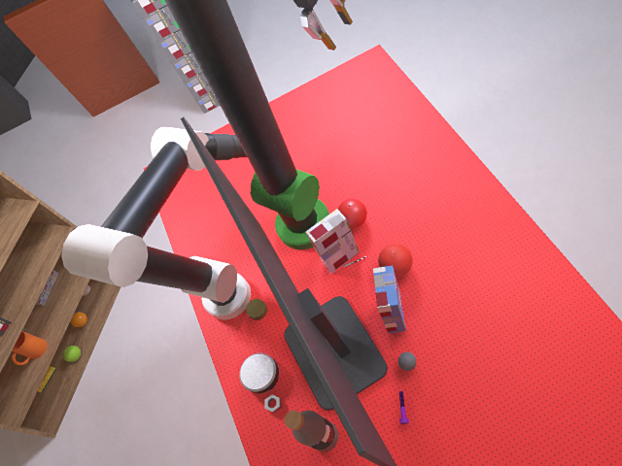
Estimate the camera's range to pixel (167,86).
277.3cm
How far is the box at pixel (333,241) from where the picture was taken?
112.5cm
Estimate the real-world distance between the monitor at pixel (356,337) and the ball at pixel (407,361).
13.6cm
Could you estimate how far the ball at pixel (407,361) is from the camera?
103.8cm
